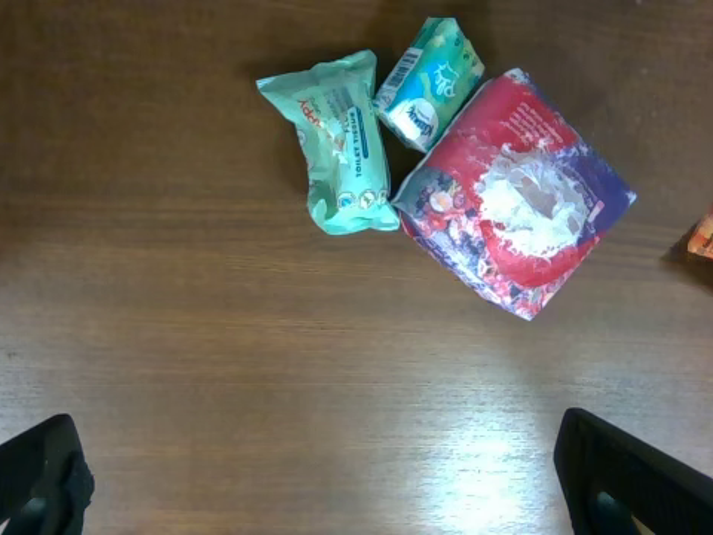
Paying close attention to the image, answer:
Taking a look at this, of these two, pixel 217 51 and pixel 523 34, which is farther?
pixel 523 34

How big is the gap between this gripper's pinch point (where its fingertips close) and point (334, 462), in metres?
0.34

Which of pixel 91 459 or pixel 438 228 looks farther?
pixel 91 459

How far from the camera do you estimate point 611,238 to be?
0.42 metres

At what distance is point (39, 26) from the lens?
0.995 feet

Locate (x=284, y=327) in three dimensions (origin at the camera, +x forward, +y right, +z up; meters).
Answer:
(0.374, -0.057, -0.047)

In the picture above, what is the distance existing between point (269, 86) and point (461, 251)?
169mm

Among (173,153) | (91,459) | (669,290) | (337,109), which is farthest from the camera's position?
(669,290)

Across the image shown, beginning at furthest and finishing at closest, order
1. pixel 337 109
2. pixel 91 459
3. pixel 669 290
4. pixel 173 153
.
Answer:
1. pixel 669 290
2. pixel 91 459
3. pixel 173 153
4. pixel 337 109

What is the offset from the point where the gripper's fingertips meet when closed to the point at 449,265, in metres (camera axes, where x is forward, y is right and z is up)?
(0.252, 0.073, 0.036)

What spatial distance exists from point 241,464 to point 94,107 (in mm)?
293

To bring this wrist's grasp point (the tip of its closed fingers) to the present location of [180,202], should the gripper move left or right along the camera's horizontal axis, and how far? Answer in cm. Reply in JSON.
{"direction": "left", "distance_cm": 12.0}

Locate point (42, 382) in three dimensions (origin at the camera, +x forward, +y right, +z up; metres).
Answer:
(0.342, -0.235, -0.086)

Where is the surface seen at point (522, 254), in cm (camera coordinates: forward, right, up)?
(33.7, 11.2, 0.8)

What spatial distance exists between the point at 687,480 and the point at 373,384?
0.34 metres

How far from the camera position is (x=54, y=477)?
82 millimetres

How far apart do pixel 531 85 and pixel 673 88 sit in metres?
0.17

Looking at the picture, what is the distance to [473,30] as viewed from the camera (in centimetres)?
36.5

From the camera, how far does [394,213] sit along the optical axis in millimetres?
335

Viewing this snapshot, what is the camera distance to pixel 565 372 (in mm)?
433

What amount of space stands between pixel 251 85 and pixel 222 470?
30.0 cm

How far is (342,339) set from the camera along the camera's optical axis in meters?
0.39

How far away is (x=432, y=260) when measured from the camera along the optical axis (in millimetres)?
390

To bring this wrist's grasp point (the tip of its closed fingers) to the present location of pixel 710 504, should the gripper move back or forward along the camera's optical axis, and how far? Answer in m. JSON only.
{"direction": "back", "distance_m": 0.031}

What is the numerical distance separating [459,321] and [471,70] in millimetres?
192

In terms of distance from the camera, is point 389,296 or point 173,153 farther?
point 389,296

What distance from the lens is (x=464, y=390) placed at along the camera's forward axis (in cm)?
41.6
